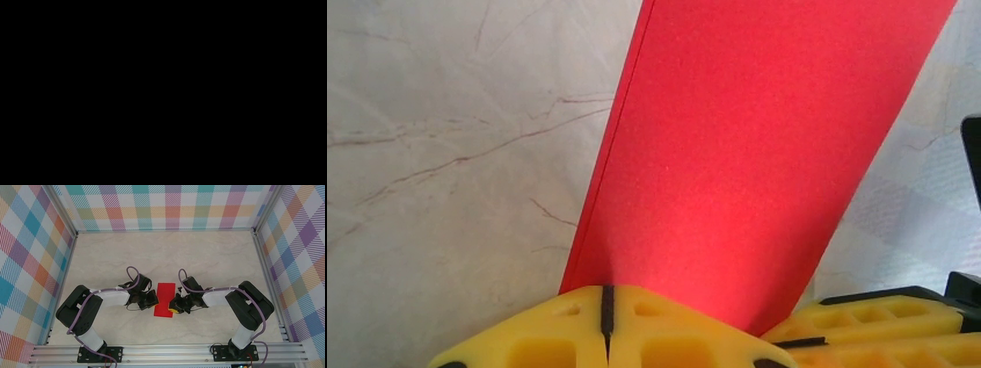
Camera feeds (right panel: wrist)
How far left/right must the TCP travel to sit in line with the paper at (773,90) in centimetres? Reply in plain English.
Answer: Best guess: 4 cm to the right.
Going 5.8 cm along the direction the fingers point: short of the paper at (773,90) still?
Answer: No.
To line the tool tip up with the paper at (773,90), do you move up or down in the image? Reply in plain English.
Answer: Shift up.
